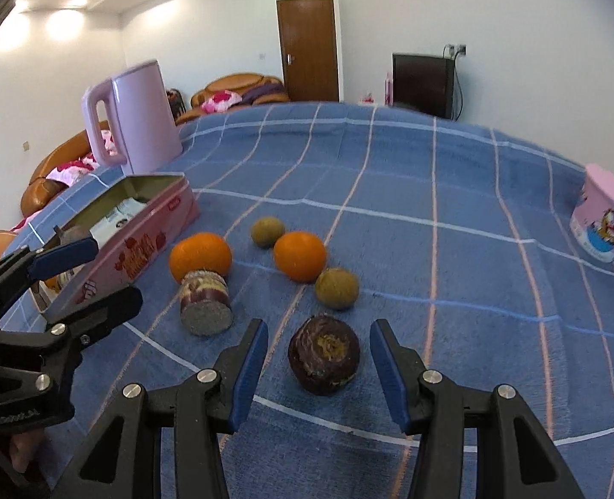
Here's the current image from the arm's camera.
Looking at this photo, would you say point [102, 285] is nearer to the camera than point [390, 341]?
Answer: No
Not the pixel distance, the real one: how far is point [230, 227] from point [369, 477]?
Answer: 22.4 centimetres
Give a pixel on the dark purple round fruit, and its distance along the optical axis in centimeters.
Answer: [325, 360], 11.2 centimetres
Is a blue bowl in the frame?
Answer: No
